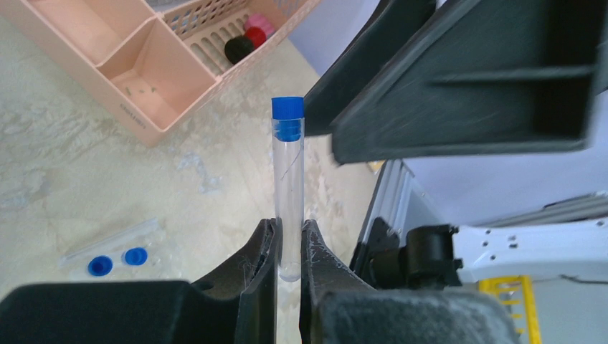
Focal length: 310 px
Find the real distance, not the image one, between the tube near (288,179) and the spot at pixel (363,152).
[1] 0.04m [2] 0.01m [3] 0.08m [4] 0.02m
1
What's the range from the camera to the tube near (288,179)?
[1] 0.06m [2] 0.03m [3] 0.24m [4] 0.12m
4
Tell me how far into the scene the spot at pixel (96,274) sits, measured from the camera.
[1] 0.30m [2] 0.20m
2
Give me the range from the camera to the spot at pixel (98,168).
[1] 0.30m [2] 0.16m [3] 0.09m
1
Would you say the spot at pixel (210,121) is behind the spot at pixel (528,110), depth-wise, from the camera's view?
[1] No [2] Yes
2
